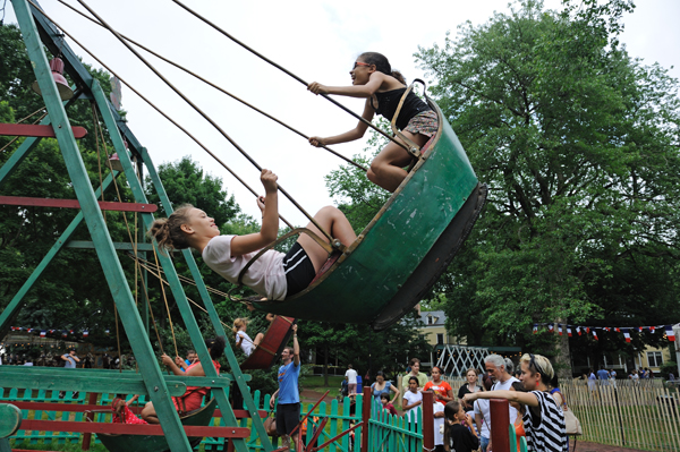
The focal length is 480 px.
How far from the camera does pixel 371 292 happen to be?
106 inches

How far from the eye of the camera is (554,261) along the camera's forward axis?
16172 millimetres

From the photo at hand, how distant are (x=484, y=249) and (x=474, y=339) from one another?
51.9 feet

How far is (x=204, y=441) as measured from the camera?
25.6 ft

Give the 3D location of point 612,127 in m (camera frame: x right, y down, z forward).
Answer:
(11.00, -3.98, 19.39)

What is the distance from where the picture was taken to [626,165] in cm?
1752

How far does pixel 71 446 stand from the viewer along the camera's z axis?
7.50 m

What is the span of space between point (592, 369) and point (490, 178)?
21.5 metres

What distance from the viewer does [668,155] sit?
1806 cm

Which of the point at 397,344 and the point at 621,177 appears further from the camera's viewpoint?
the point at 397,344

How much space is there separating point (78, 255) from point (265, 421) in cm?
1259

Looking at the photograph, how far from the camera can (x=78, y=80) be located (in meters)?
4.93

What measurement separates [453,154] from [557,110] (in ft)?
58.3

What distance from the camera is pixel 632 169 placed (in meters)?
18.9

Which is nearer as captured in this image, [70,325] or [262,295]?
[262,295]

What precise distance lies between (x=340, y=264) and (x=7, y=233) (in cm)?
1820

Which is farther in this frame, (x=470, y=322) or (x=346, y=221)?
(x=470, y=322)

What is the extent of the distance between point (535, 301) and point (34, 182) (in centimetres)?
1690

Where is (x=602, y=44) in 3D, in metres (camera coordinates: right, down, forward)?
(6.26, -4.33, 11.47)

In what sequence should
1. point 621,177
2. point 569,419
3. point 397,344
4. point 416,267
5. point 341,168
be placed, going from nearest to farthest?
point 416,267 → point 569,419 → point 621,177 → point 341,168 → point 397,344

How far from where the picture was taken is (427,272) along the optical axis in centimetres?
286

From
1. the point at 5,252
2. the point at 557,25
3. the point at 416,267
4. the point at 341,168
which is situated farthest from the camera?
the point at 341,168

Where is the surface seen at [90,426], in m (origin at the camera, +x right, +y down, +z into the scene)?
(-1.87, 1.50, 3.59)
